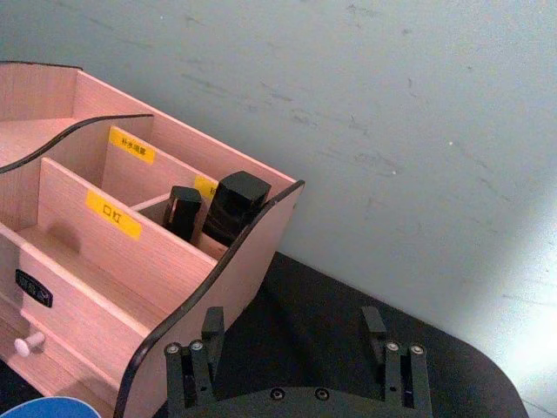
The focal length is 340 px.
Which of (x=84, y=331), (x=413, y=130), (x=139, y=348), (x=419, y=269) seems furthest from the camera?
(x=419, y=269)

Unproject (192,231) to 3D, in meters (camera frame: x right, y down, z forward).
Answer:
(-0.061, 0.016, 0.252)

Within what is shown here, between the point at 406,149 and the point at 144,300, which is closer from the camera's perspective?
the point at 144,300

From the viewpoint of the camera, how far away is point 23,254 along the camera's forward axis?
0.191 meters

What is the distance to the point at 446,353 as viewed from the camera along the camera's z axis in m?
0.400

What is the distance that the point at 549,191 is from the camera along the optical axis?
345 mm

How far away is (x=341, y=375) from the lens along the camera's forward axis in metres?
0.310

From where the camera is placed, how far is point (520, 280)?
1.264ft

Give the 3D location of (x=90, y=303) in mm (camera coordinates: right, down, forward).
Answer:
(-98, 50, 179)

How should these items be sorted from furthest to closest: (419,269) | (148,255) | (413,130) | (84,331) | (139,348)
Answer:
(419,269)
(413,130)
(148,255)
(84,331)
(139,348)

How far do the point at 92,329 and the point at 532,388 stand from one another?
0.516 metres

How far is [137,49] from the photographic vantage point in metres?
0.414

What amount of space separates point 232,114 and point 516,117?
298 millimetres

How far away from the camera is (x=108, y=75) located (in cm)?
43.8

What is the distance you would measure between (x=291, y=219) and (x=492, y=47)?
272 millimetres

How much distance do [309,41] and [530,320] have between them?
0.407 m

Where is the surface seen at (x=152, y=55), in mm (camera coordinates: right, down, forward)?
(-150, -186, 412)

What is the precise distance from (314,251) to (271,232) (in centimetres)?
18.3

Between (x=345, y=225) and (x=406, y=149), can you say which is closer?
(x=406, y=149)

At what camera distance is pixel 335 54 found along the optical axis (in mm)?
354

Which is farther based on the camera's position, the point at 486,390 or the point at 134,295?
the point at 486,390

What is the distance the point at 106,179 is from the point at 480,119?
0.366m

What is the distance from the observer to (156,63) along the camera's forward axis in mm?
414
